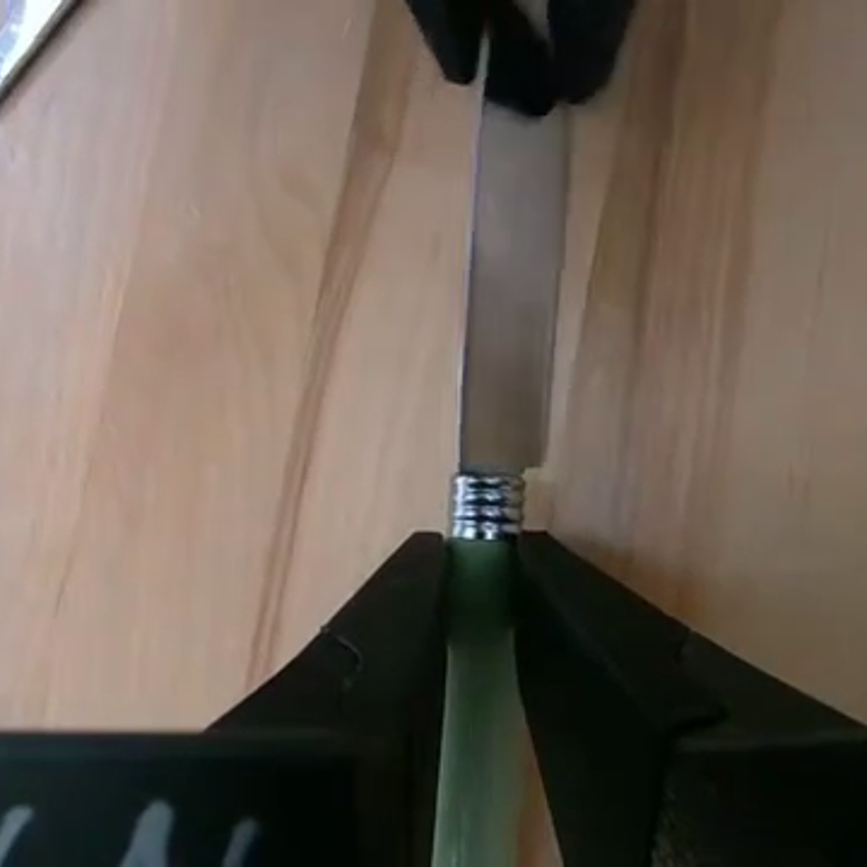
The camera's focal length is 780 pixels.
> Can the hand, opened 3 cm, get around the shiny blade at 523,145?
yes
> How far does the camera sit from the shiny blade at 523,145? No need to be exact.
Around 11 cm.
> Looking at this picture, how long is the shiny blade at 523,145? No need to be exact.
Roughly 5 cm.
